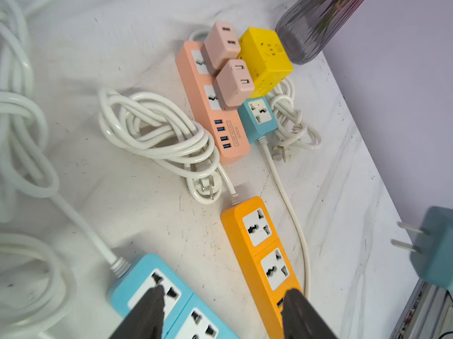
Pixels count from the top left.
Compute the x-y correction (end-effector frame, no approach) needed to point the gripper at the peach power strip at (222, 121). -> left 0.7cm; up 0.9cm
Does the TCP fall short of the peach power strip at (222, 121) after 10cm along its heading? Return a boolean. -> true
